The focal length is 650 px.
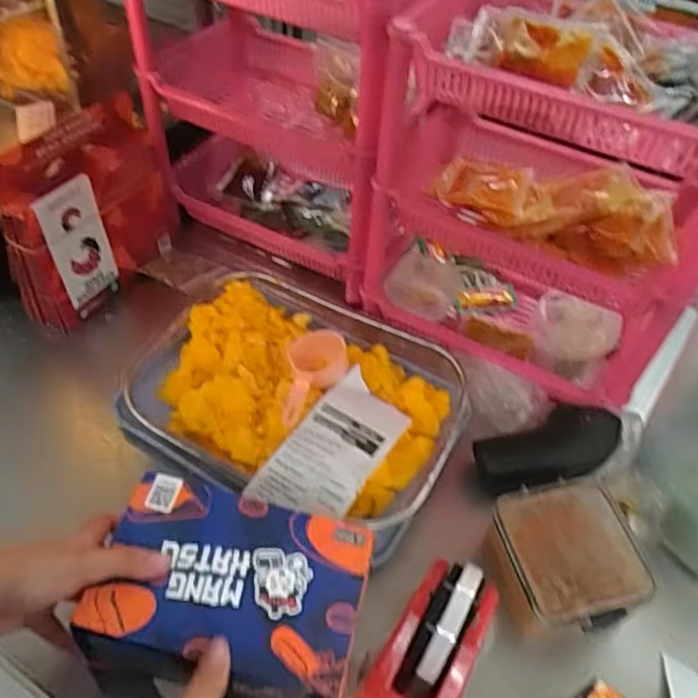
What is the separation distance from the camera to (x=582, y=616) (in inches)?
19.04

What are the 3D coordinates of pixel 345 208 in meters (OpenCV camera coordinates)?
(-0.005, -0.179, 0.811)

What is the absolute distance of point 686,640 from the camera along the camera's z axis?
55.9 cm

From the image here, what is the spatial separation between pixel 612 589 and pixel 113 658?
35.9 cm

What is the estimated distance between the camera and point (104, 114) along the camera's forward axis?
0.666 meters

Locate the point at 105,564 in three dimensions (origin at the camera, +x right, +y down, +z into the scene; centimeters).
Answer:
(-15.7, 13.8, 42.6)

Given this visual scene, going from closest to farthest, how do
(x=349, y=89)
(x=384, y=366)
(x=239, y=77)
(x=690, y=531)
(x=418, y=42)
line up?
(x=418, y=42) → (x=690, y=531) → (x=384, y=366) → (x=349, y=89) → (x=239, y=77)

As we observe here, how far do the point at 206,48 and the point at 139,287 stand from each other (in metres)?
0.323

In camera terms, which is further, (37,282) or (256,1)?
(37,282)

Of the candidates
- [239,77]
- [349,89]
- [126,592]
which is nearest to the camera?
[126,592]

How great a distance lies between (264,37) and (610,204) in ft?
1.517

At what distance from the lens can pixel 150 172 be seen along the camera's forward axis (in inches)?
28.32

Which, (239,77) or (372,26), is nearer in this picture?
(372,26)

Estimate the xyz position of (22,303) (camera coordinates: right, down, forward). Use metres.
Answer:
(-0.343, -0.048, 0.676)

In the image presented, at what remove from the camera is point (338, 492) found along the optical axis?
20.96 inches

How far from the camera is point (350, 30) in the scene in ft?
1.735

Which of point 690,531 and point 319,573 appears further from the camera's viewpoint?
point 690,531

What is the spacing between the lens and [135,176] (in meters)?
0.704

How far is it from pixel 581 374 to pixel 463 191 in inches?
9.51

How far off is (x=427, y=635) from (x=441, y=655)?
1.5 cm

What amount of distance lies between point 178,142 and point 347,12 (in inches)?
13.68

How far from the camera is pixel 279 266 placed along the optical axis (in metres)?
0.780

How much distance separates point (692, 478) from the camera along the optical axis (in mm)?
548
